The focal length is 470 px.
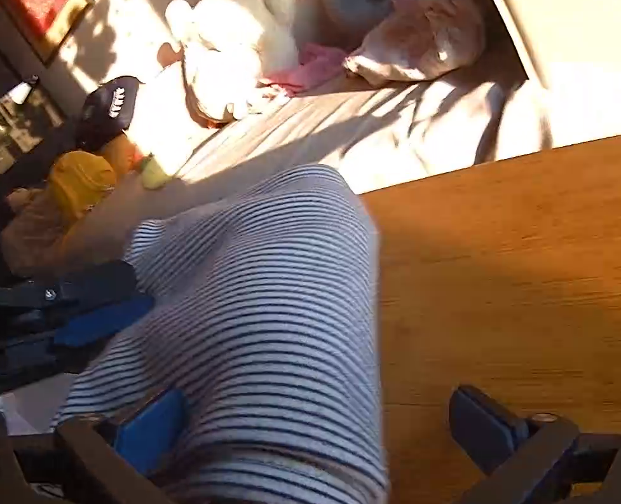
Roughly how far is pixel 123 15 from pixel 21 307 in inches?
82.65

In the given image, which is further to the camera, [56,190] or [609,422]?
[56,190]

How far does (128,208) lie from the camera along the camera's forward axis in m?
1.358

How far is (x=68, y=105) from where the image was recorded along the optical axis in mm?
2441

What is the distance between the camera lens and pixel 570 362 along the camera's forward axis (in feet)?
0.491

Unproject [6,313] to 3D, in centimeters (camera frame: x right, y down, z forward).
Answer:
(-12.7, 2.4, 16.7)

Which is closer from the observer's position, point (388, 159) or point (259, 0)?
point (388, 159)

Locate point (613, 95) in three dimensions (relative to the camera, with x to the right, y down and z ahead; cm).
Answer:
(35.5, -19.0, 45.4)

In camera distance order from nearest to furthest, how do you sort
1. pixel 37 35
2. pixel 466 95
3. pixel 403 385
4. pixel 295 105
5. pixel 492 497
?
1. pixel 492 497
2. pixel 403 385
3. pixel 466 95
4. pixel 295 105
5. pixel 37 35

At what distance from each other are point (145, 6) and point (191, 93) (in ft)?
2.044

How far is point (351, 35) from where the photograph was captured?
1.089 meters

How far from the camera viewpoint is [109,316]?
208mm

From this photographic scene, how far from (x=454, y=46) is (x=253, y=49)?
77.9 centimetres

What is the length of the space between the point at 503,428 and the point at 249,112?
1.240 meters

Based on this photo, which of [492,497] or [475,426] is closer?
[492,497]

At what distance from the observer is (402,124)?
0.654 m

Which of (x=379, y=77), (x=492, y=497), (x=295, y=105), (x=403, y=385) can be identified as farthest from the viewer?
(x=295, y=105)

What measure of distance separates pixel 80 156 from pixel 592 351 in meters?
1.944

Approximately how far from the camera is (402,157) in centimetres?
65.0

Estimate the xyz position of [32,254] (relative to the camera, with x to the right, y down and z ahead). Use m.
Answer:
(-1.304, -0.005, 1.957)

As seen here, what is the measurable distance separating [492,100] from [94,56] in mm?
2169

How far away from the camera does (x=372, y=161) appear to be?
26.84 inches

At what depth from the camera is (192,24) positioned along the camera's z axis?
134.0cm
